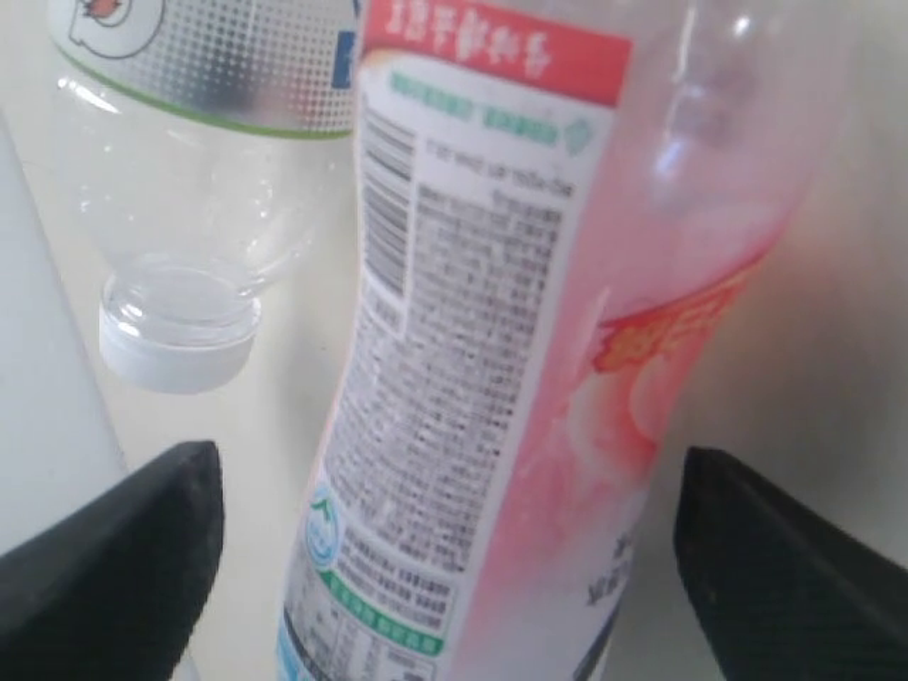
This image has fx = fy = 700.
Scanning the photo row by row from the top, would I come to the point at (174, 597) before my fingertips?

no

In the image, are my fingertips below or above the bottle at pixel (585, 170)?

below

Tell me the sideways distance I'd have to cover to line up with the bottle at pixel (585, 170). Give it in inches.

0.5 to the right

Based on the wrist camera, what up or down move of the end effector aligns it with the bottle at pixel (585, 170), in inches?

2.3 up

